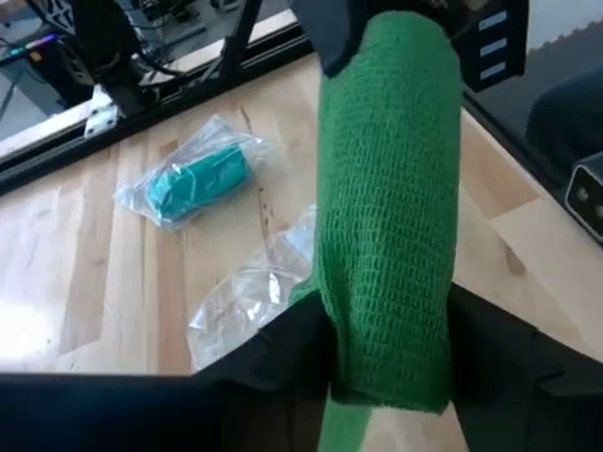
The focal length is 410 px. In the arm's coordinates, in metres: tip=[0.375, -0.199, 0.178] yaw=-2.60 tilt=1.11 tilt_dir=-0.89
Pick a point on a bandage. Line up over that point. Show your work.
Bandage: pixel (388, 226)
Spot straight below the gripper: (381, 300)
Offset right in the picture ≈ 0.008 m
Offset up in the picture ≈ 0.002 m
Picture right, in the arm's axes = (cos(yaw), sin(yaw)) = (cos(-2.60), sin(-2.60)) = (-0.857, -0.516)
Picture up, in the arm's axes = (-sin(yaw), cos(yaw)) = (0.516, -0.857)
Move = offset right · picture right + offset up · picture up = 0.008 · (-0.857, -0.516) + 0.002 · (0.516, -0.857) = (-0.006, -0.006) m
New position = tip + move = (0.375, -0.199) + (-0.006, -0.006) = (0.369, -0.205) m
Length of the move = √((-0.006)² + (-0.006)²) = 0.008 m
Lined up already (within 0.02 m)? 0.008 < 0.02, so yes
